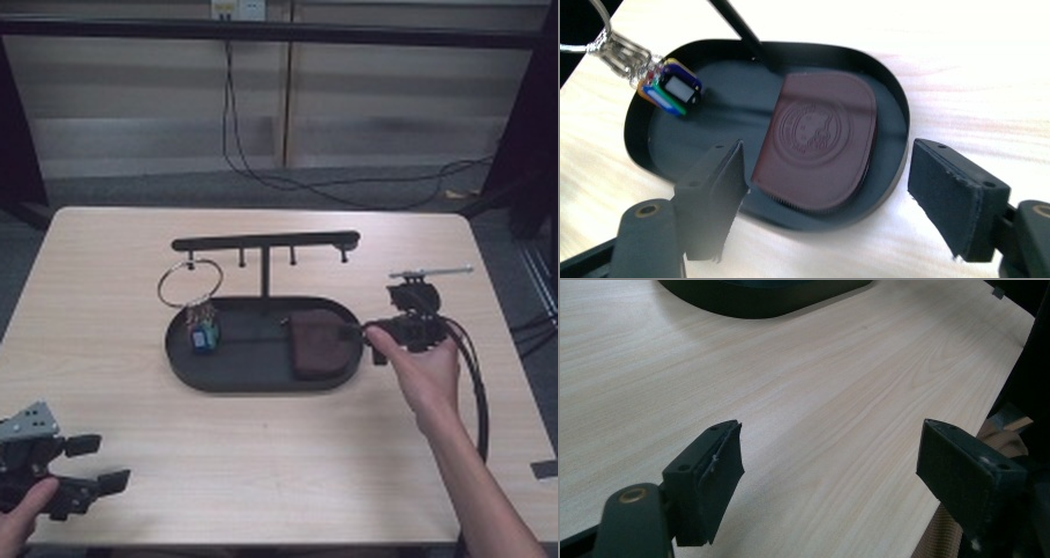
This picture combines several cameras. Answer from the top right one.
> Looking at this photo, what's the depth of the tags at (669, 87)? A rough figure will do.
0.25 metres
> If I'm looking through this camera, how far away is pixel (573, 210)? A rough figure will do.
0.29 metres
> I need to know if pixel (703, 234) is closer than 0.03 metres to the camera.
no
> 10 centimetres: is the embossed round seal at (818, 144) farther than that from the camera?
yes
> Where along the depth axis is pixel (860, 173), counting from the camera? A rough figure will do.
0.17 metres
